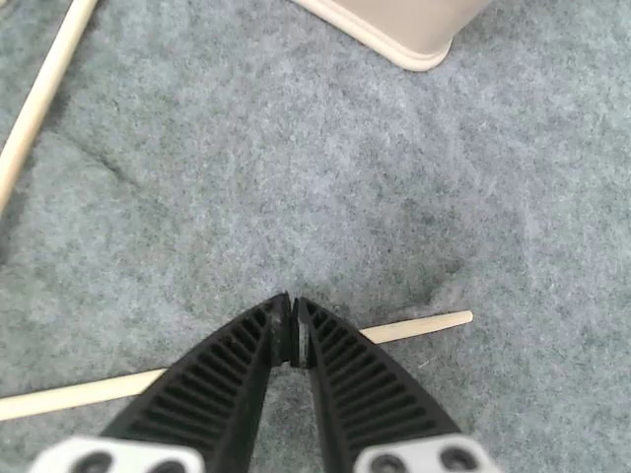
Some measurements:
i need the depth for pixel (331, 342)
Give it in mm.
113 millimeters
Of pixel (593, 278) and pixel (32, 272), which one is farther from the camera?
Pixel (593, 278)
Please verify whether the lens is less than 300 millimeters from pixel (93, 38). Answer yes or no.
Yes
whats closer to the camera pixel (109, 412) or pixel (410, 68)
Pixel (109, 412)
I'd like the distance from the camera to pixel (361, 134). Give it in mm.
169 millimeters
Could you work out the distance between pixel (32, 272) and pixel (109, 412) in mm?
47 millimeters
